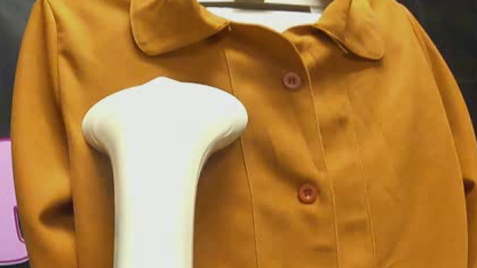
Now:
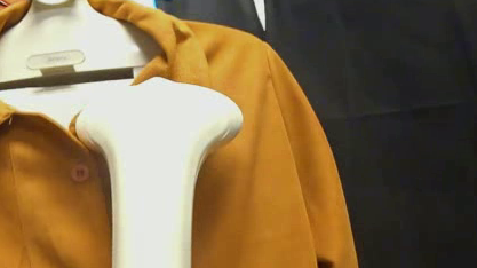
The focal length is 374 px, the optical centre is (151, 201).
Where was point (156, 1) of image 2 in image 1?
out of view
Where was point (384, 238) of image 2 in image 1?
hidden
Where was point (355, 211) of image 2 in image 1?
hidden
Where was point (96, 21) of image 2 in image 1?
out of view
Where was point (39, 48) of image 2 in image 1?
out of view
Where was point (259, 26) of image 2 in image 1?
out of view
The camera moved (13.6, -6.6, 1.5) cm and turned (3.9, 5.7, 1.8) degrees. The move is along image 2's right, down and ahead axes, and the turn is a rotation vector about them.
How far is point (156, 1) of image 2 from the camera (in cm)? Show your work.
In image 1: out of view, so can't triangulate
Depth ≈ 91.0 cm
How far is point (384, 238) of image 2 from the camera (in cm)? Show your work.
In image 1: hidden, so can't triangulate
Depth ≈ 62.3 cm
